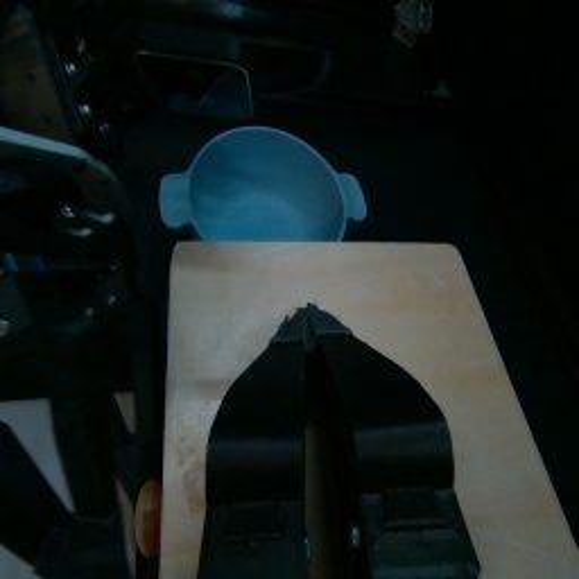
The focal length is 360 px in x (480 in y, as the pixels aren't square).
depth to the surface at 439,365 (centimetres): 15.2
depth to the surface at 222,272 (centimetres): 15.0
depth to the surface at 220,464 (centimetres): 7.2
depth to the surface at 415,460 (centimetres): 7.2
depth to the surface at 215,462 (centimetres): 7.2
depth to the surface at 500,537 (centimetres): 12.5
